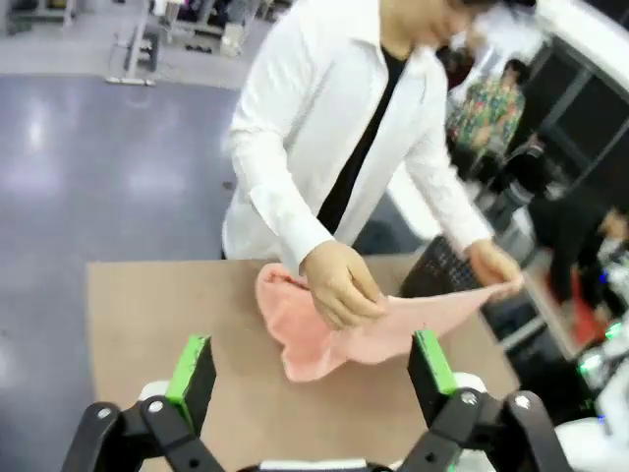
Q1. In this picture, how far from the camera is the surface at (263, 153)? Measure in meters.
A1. 0.66

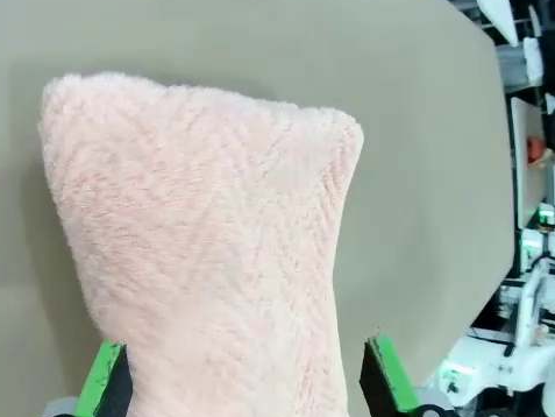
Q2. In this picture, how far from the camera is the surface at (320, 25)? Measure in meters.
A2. 0.35

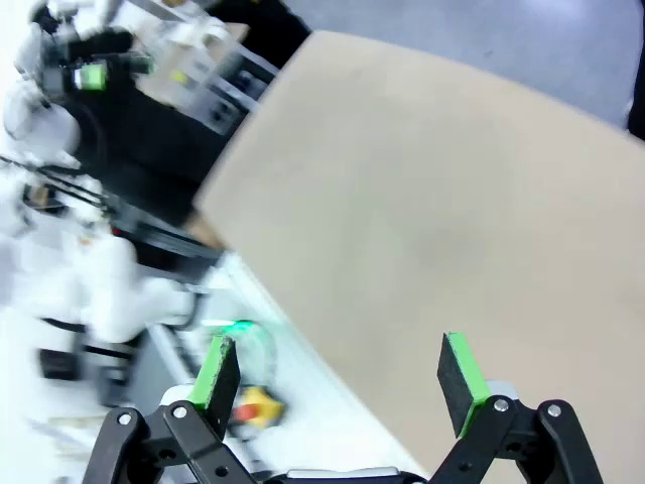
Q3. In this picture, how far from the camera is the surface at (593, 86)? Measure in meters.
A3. 1.17

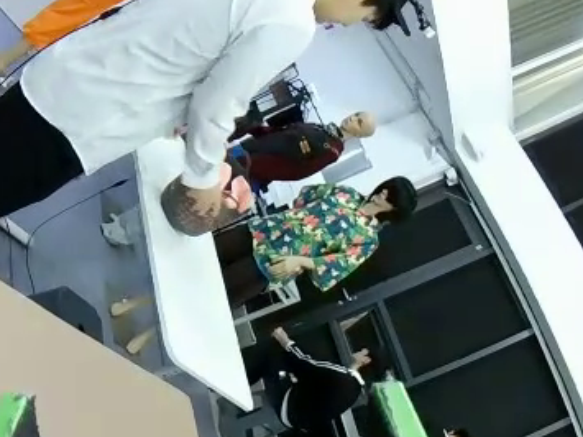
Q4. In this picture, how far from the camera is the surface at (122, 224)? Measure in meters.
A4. 3.46

